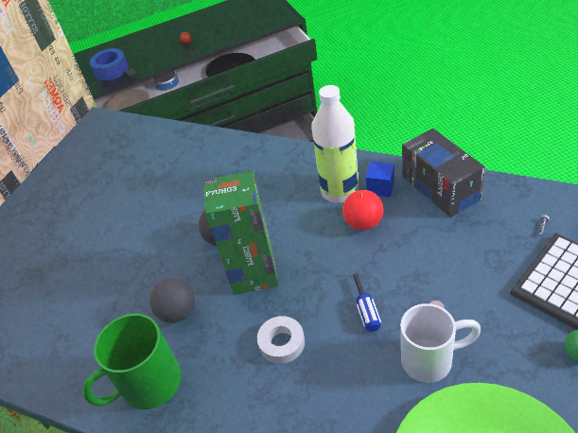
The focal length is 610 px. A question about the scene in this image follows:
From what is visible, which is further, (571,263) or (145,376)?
(571,263)

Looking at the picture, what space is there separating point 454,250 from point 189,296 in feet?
1.31

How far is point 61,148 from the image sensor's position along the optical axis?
1.23 meters

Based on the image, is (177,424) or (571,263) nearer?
(177,424)

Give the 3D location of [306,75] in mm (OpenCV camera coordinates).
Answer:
(66, -521, 2244)

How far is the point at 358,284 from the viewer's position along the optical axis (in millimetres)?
885

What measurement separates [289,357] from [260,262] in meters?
0.14

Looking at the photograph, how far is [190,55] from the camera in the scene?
2.05 m

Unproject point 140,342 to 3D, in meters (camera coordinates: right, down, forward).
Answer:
(-0.205, 0.174, 0.841)

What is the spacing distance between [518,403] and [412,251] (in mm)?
275

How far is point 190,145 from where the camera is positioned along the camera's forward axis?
117.9 cm

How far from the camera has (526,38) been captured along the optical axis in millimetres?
2684

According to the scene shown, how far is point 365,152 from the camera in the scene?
1.10m

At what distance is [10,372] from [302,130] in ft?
5.64

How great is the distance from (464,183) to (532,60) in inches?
75.24

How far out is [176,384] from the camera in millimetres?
822

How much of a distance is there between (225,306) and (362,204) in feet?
0.85

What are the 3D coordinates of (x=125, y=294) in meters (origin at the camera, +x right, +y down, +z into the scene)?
(-0.256, 0.122, 0.950)

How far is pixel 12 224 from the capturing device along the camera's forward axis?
43.11 inches

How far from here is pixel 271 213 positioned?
40.40 inches
